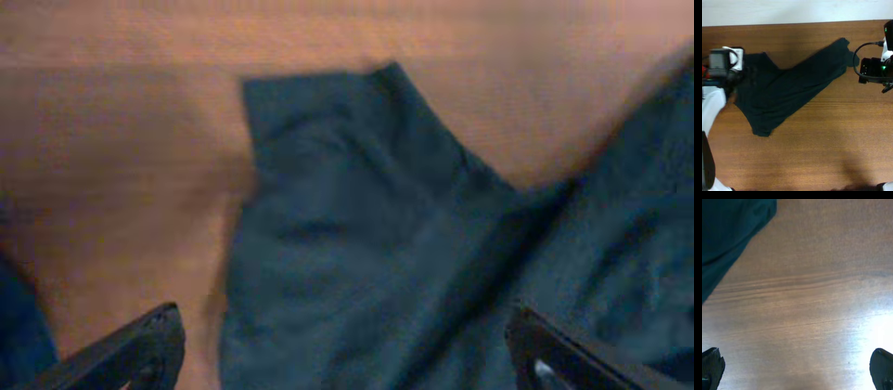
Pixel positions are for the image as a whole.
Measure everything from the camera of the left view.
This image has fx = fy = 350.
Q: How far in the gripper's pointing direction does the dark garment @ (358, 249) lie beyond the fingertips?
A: 101 mm
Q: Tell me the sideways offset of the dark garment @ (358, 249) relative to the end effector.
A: 6 mm to the right
